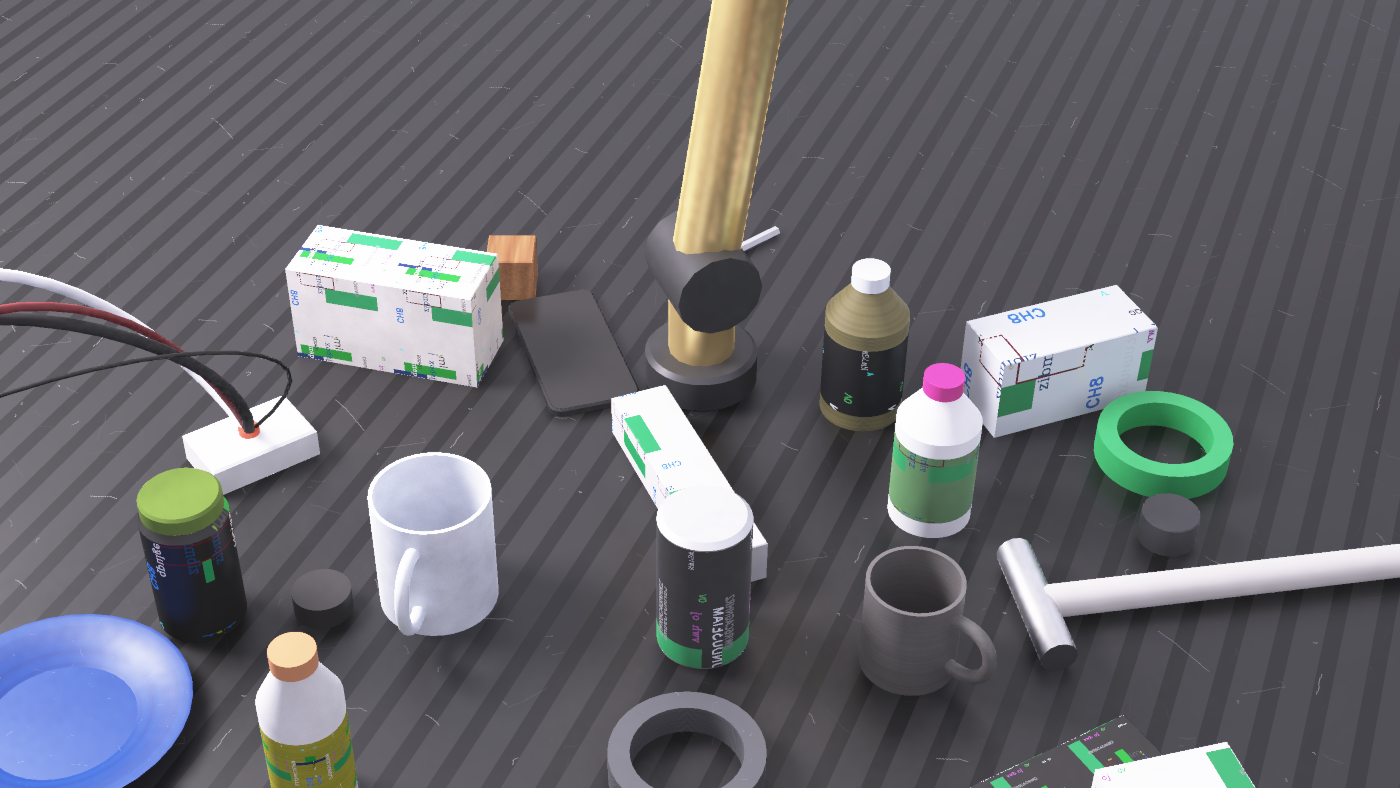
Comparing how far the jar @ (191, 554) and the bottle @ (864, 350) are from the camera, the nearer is the jar.
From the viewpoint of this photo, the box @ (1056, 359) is 1.6 m away.
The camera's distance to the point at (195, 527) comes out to 1.3 m.
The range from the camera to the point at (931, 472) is 1.4 m.
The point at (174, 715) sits 1.3 m from the camera.
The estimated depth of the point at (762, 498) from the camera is 1.5 m.
